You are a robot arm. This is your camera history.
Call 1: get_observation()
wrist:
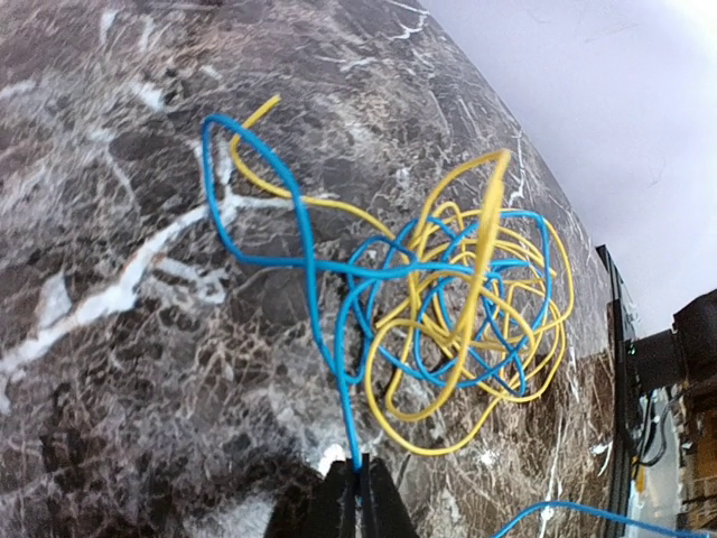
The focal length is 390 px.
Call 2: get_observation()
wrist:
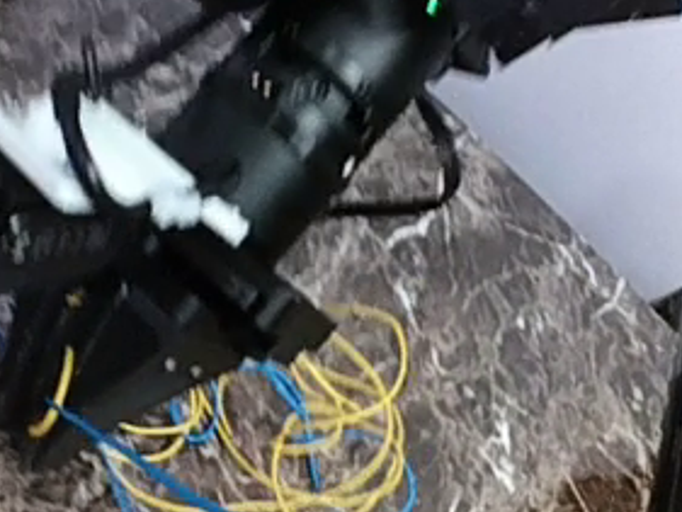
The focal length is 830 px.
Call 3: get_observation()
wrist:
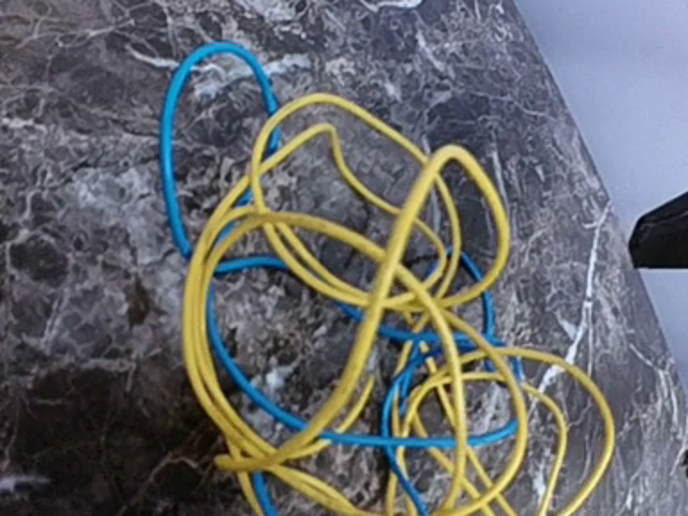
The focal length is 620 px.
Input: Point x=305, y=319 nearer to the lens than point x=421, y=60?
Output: yes
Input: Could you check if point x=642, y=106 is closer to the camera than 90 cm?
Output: yes
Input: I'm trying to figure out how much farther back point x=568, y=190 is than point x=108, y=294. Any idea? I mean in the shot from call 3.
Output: 20 cm
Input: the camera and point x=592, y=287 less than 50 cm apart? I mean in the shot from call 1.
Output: yes
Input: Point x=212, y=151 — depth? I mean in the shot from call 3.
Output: 13 cm
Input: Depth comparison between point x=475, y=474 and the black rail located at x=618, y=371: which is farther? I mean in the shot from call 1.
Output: the black rail located at x=618, y=371
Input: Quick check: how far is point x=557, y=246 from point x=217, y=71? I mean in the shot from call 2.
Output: 40 cm
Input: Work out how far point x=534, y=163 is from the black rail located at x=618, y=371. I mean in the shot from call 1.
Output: 24 cm
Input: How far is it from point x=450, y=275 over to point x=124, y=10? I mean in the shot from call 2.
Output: 25 cm
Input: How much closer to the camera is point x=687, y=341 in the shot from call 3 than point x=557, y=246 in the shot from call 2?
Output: 15 cm
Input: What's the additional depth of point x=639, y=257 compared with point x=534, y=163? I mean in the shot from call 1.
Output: 11 cm
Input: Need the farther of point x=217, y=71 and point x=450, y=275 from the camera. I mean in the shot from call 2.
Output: point x=450, y=275
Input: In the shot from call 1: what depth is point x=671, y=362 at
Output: 29 cm
